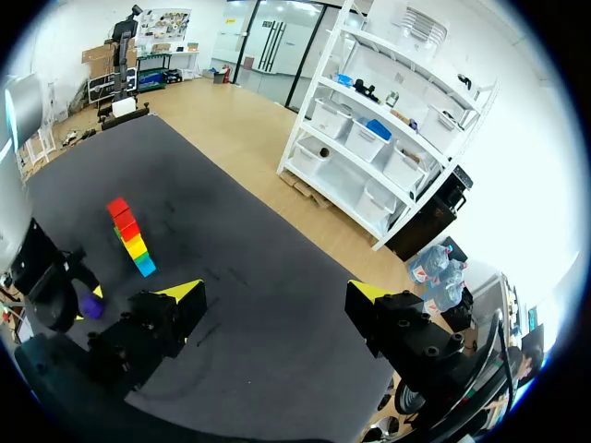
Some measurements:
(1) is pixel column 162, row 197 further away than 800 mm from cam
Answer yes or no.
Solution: no
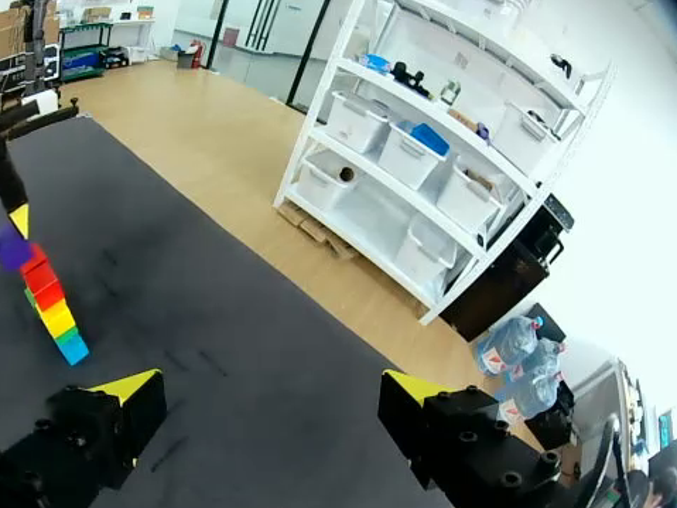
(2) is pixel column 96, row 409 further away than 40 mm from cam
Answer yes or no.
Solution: yes
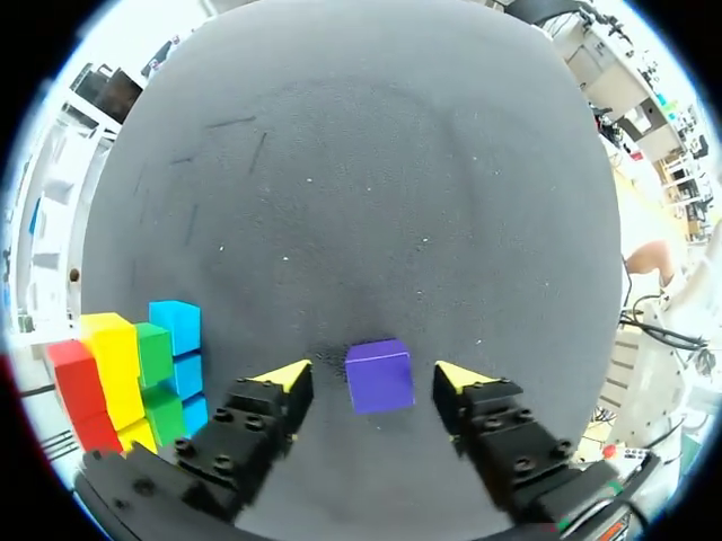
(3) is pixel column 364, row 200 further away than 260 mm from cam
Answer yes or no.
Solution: no
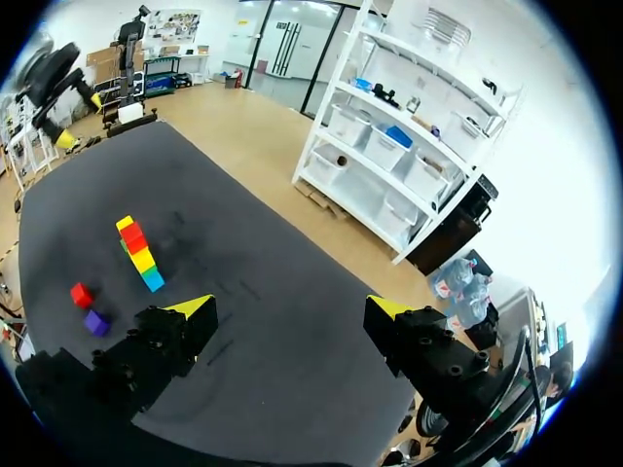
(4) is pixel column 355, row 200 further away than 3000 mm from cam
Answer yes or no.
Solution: no
